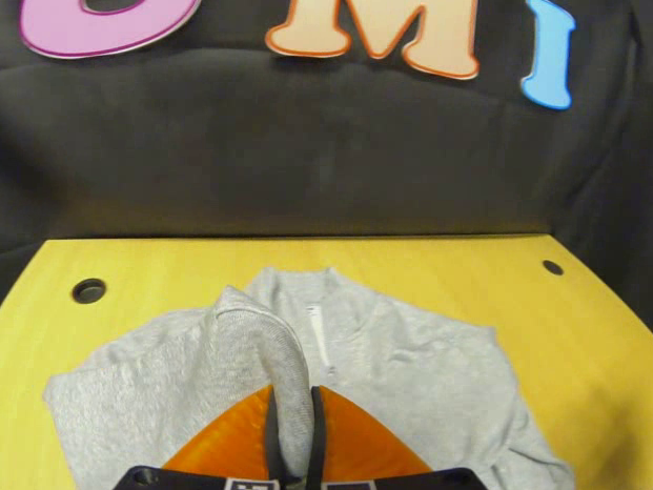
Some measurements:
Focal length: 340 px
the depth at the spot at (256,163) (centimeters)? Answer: approx. 47.3cm
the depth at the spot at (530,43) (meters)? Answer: approx. 0.412m
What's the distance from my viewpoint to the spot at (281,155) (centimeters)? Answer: approx. 48.0cm
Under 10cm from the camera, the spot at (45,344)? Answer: no
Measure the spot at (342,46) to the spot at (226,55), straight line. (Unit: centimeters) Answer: approx. 15.5cm
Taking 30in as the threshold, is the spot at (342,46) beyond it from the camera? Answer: no
